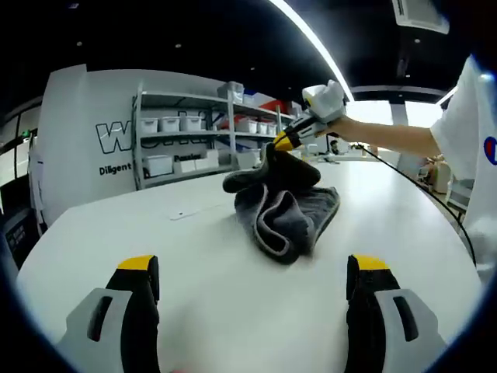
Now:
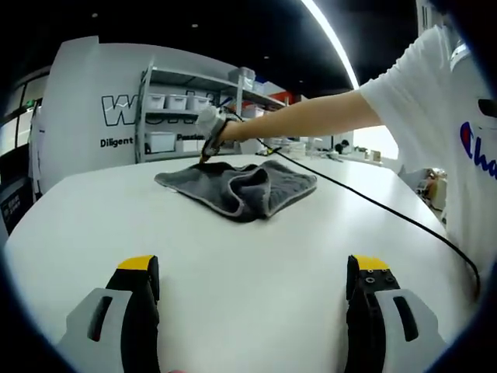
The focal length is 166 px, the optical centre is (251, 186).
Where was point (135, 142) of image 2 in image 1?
[133, 168]
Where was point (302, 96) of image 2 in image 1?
[293, 102]
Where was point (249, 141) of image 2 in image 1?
[245, 155]
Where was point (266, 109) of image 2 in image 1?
[259, 120]
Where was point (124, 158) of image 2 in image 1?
[124, 185]
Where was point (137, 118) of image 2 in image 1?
[133, 143]
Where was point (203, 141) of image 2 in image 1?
[200, 160]
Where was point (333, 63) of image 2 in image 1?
[318, 64]
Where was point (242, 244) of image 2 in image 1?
[242, 268]
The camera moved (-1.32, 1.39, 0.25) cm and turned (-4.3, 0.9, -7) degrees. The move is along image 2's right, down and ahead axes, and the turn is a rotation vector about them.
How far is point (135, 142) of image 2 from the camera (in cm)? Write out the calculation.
In image 1: (133, 168)
Lens distortion: too large to triangulate
Depth ≈ 193.9 cm
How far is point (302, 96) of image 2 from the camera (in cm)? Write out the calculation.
In image 1: (293, 102)
Lens distortion: too large to triangulate
Depth ≈ 461.6 cm
